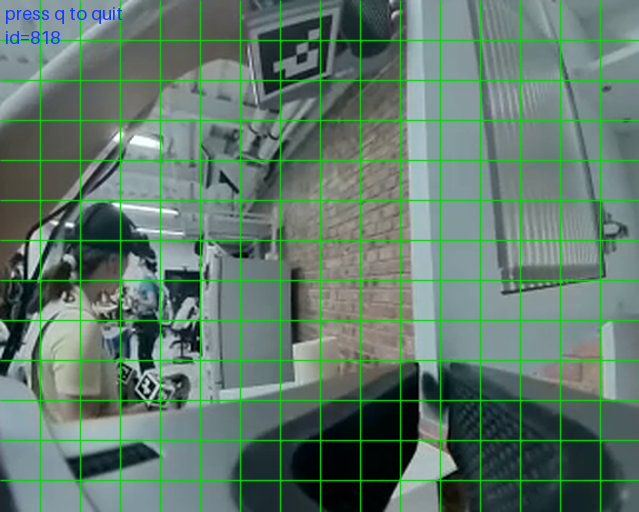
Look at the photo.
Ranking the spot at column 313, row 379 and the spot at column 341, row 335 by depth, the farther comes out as the spot at column 341, row 335.
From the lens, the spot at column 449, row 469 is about 0.76 m away.
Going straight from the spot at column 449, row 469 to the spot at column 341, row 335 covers 0.92 m.
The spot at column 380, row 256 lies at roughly 1.27 m from the camera.
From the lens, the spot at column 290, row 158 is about 2.85 m away.
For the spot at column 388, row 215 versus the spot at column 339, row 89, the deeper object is the spot at column 339, row 89.
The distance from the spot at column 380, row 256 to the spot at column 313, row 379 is 0.62 m.
